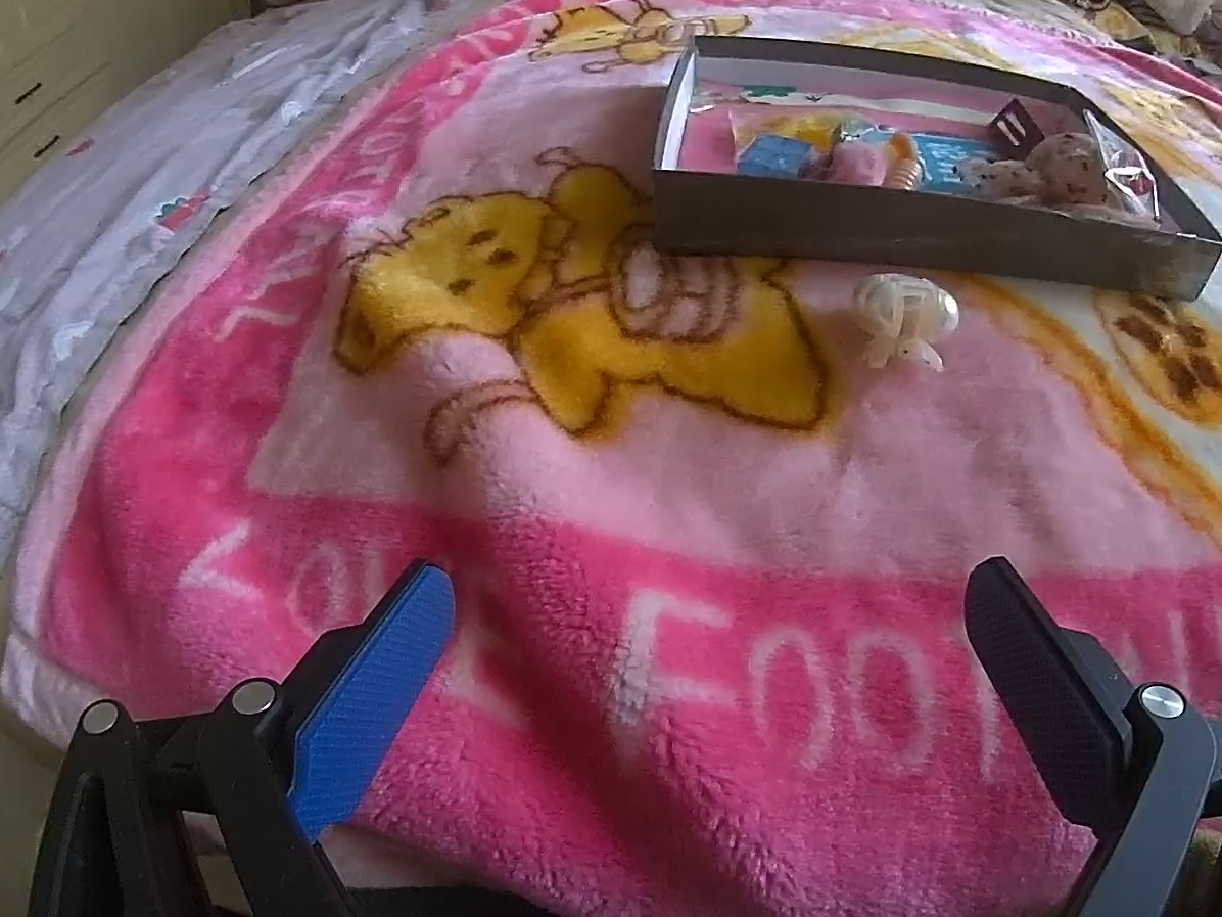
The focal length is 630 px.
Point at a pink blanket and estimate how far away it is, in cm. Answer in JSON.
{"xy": [707, 521], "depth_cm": 18.9}
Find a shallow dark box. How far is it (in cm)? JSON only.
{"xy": [922, 245], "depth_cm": 26.3}
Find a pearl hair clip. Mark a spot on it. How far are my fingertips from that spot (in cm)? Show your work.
Where the fingertips would meet: pixel (703, 560), depth ≈ 13.1 cm
Pearl hair clip: pixel (903, 319), depth ≈ 21.2 cm
Ahead = object depth − fingertip depth = 21.2 − 13.1 = 8.1 cm
Right of the fingertips ≈ 7.0 cm
Down from the fingertips ≈ -6.2 cm
Straight-line distance = √(ahead² + right² + down²) = √(8.1² + 7.0² + (-6.2)²) = 12.4 cm
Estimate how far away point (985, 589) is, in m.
0.096
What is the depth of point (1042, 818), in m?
0.129
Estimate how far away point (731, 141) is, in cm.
35.0
